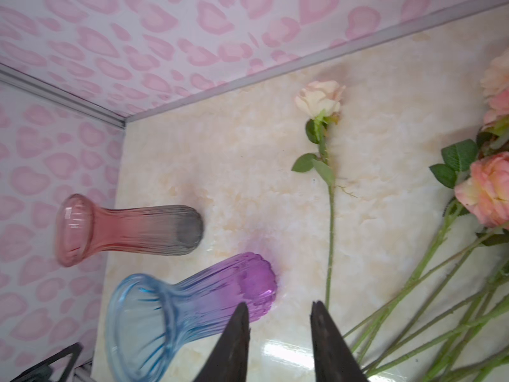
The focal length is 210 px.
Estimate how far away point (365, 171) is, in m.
0.34
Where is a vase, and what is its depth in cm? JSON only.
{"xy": [141, 349], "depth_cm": 22.8}
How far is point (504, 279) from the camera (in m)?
0.23
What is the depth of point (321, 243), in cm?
35.6
